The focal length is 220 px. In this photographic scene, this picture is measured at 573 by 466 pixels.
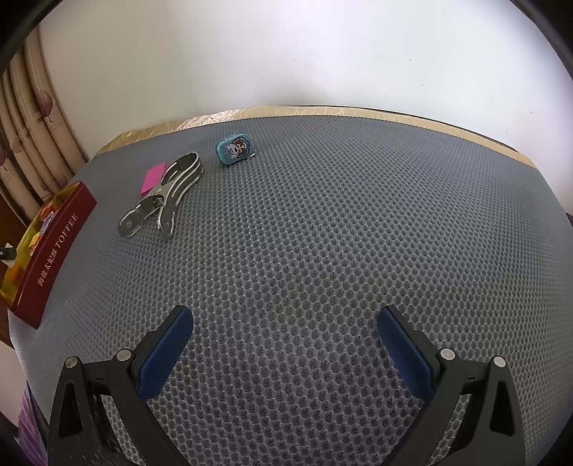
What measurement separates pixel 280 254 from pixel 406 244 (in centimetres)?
12.2

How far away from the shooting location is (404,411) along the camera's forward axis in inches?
4.10

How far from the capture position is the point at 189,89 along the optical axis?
40.0 centimetres

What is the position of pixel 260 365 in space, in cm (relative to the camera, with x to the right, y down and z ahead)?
(-1.7, 9.0, 14.5)

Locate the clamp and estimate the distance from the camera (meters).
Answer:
(163, 205), 0.245 meters

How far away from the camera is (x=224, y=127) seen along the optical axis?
0.40 meters

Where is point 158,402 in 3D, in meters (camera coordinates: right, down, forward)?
(-0.105, 0.134, 0.128)

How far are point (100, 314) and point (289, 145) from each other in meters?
0.35

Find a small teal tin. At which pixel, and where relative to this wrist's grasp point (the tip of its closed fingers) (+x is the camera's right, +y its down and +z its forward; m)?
(237, 150), offset (-0.067, -0.170, 0.164)

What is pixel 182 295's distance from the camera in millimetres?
188

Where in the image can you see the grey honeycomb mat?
(340, 233)

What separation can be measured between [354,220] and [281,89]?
338mm

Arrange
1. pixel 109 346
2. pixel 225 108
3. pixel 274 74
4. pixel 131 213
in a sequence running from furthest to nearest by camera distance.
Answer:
pixel 225 108 → pixel 274 74 → pixel 131 213 → pixel 109 346

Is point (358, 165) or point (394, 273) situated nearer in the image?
point (394, 273)

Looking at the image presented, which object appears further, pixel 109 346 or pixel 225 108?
pixel 225 108

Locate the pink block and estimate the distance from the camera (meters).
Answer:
[153,177], 0.309 meters

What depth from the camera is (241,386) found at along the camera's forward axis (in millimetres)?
136

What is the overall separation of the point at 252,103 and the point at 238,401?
0.51 metres

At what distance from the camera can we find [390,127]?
32.5 cm

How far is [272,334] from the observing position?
158 millimetres

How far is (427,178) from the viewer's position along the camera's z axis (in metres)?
0.24
